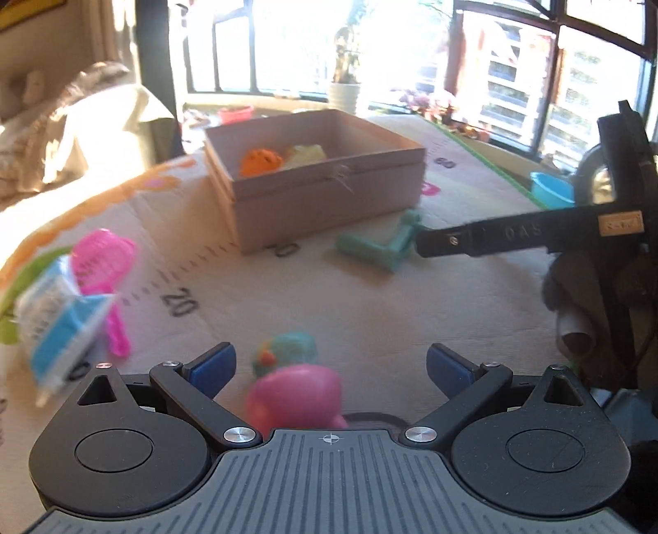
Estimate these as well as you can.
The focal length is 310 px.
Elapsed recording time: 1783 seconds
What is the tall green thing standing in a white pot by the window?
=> It is a potted plant.
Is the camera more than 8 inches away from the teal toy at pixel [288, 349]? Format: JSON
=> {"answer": false}
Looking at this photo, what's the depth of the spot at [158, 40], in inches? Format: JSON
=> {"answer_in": 35.9}
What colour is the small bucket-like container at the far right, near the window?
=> Blue
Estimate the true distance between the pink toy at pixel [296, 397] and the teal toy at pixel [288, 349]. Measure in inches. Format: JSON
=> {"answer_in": 1.0}
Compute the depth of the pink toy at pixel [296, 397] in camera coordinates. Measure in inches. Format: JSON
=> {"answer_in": 4.4}
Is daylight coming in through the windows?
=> Yes, bright daylight is coming in through the windows.
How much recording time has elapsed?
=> The elapsed recording time is 1783 seconds.
